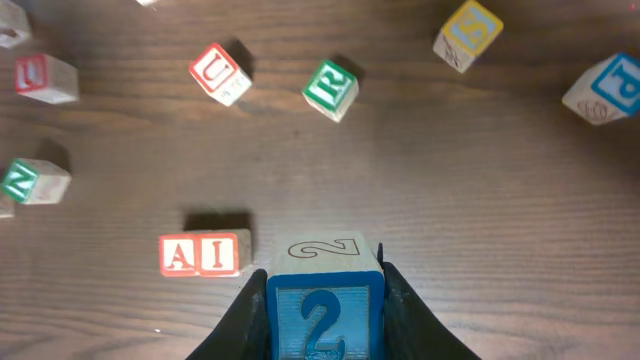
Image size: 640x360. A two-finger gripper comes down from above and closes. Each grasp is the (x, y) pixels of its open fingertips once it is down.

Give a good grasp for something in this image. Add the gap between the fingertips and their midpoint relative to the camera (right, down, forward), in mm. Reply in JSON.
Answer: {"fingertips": [[203, 101], [249, 56]], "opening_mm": 52, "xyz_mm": [-74, -81, 265]}

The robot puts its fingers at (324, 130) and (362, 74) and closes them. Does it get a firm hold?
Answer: Yes

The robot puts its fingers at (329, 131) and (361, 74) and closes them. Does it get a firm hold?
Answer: Yes

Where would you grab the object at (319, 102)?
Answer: [[305, 79], [361, 113]]

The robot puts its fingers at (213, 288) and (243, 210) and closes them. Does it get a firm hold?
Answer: Yes

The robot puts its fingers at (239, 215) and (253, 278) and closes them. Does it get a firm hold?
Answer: Yes

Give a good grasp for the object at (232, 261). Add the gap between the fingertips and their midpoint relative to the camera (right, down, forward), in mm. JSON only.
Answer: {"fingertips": [[211, 216], [213, 282]], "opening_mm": 53, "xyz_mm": [-83, 57, 260]}

